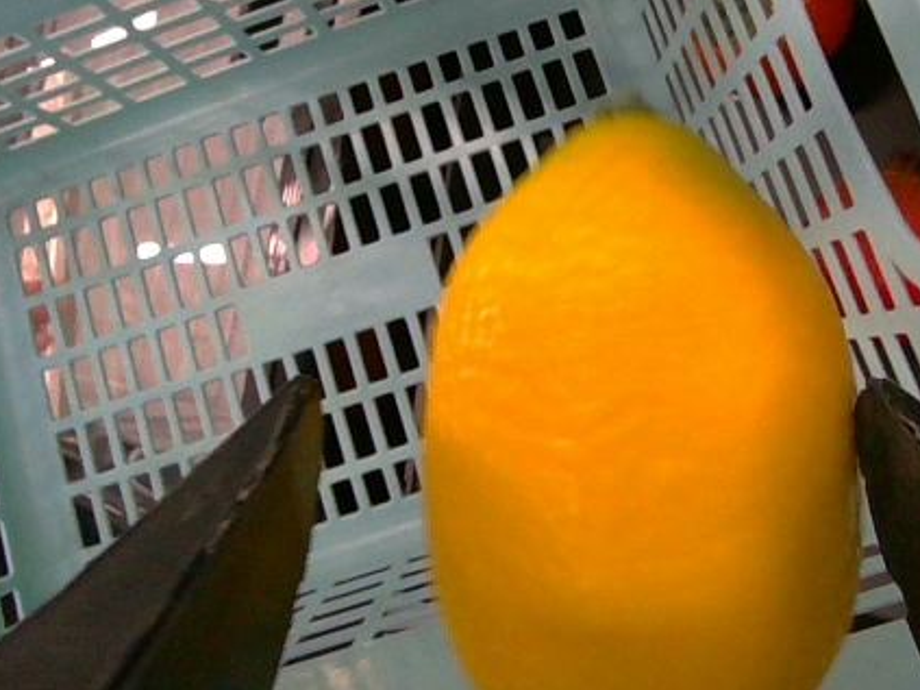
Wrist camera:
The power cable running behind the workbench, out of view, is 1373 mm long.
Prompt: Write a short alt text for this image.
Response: A lemon-like yellow object between dark gripper jaws, above a pale blue slotted plastic basket.

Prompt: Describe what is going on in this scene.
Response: A yellow-orange, lemon-shaped object is close to the camera, between two dark gripper fingers. Behind it is a pale blue plastic basket with rows of slotted holes, and some red and orange items show at the right edge.

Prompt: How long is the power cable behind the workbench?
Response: 1373 mm

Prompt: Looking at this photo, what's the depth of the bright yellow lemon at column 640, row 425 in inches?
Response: 3.5

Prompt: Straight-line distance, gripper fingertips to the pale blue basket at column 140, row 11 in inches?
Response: 10.8

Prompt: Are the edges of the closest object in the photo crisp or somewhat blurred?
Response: Somewhat blurred

